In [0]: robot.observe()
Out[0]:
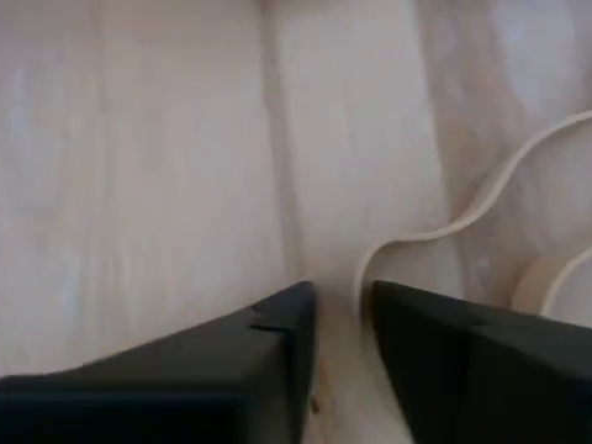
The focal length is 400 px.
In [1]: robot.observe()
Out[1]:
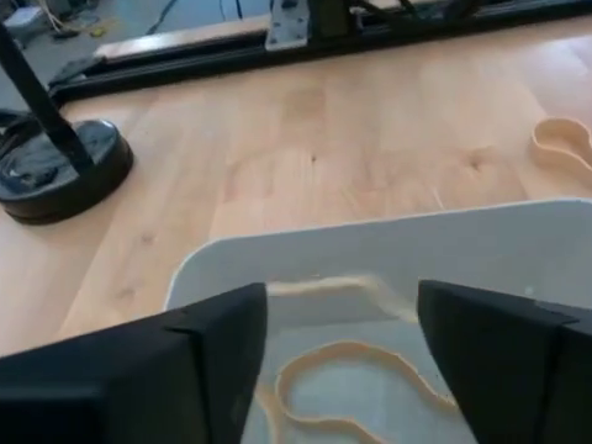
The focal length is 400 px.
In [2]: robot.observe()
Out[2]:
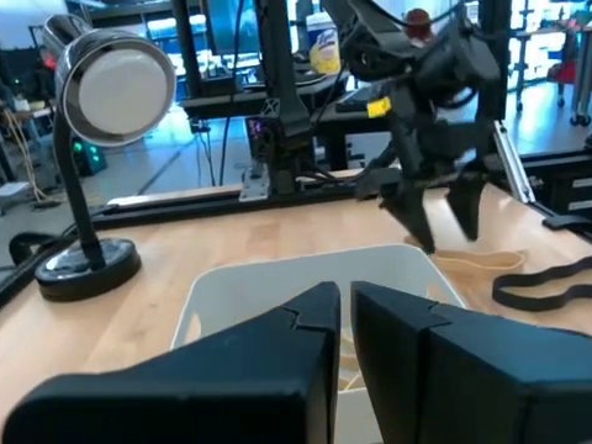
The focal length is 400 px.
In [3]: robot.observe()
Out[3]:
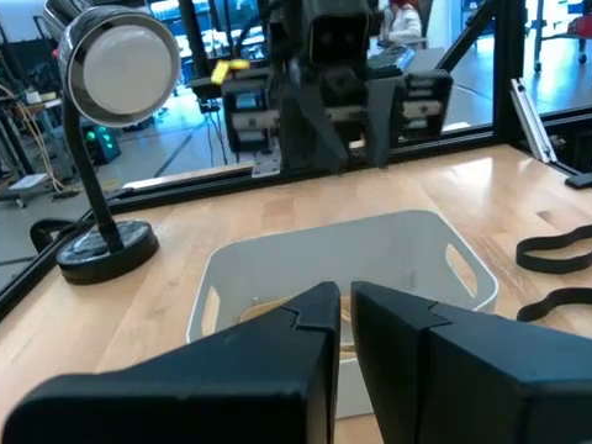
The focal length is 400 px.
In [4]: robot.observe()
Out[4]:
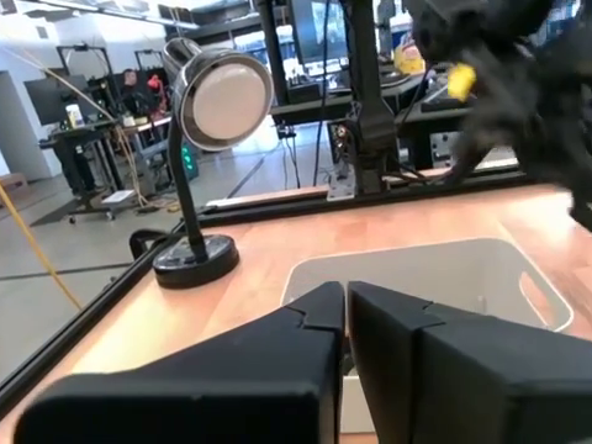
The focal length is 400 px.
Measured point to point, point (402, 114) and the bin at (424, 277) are 0.917m apart.
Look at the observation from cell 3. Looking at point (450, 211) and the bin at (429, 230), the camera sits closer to the bin at (429, 230).
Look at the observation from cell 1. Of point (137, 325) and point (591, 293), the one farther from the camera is point (591, 293).
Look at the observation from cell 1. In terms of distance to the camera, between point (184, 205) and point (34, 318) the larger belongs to point (184, 205).
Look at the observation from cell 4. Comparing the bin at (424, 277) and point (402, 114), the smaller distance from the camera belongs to the bin at (424, 277).
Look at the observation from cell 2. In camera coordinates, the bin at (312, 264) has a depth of 0.356m.
